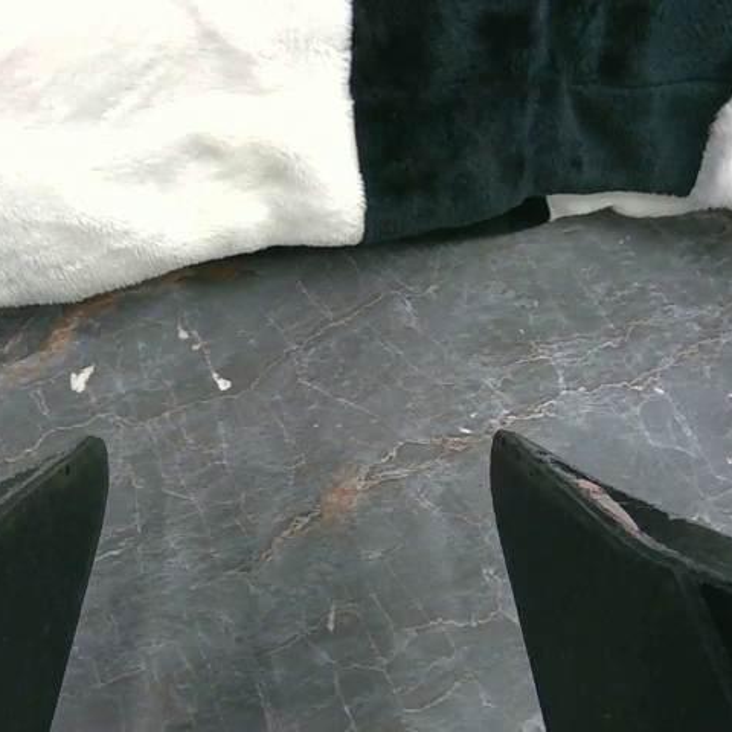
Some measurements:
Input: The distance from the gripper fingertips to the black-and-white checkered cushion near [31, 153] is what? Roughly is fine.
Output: Approximately 10 centimeters.
